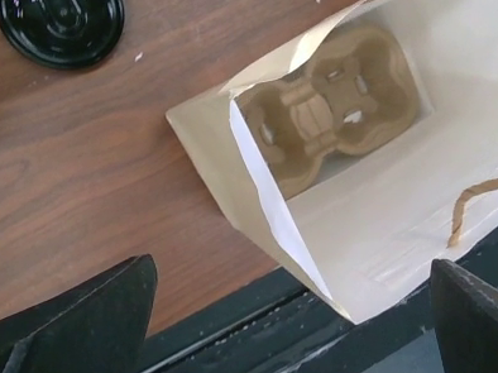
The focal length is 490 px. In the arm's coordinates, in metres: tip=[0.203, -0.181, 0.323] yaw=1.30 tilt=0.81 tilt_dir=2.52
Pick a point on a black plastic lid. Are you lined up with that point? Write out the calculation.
Black plastic lid: at (58, 5)
Going straight down, the gripper lands at: (184, 178)
Error right in the picture ≈ -0.096 m
Error up in the picture ≈ 0.138 m
Picture right, in the arm's axes = (cos(yaw), sin(yaw)) = (cos(1.30), sin(1.30)) = (0.267, 0.964)
Picture up, in the arm's axes = (-sin(yaw), cos(yaw)) = (-0.964, 0.267)
Move = error right × picture right + error up × picture up = -0.096 × (0.267, 0.964) + 0.138 × (-0.964, 0.267) = (-0.159, -0.056) m
Goal = tip + move = (0.203, -0.181) + (-0.159, -0.056) = (0.044, -0.237) m
Length of the move = √((-0.159)² + (-0.056)²) = 0.169 m
Lined up (within 0.02 m)? 0.169 ≥ 0.02, so no
